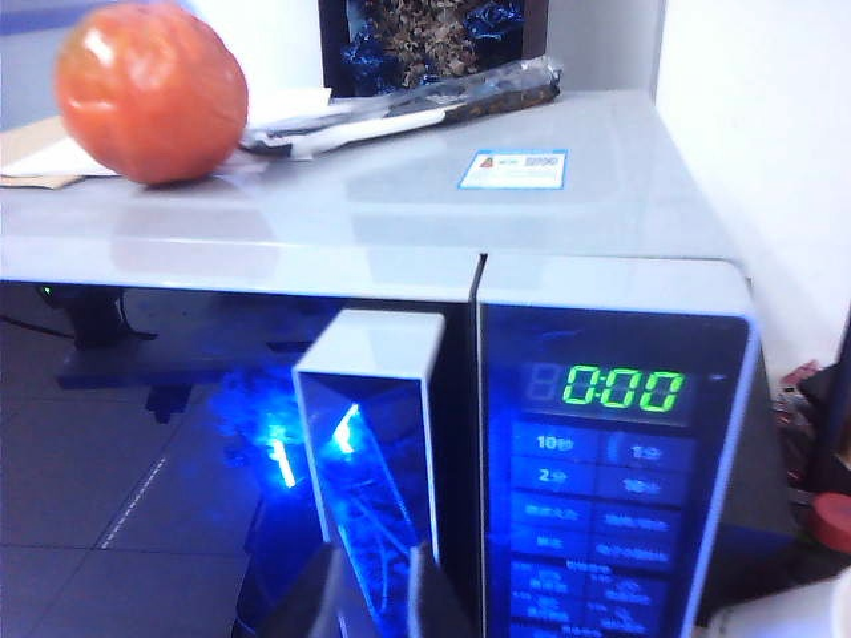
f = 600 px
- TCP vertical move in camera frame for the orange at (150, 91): Up
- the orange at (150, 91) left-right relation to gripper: Left
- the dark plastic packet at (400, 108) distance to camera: 37.4 centimeters
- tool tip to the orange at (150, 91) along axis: 18.9 centimeters
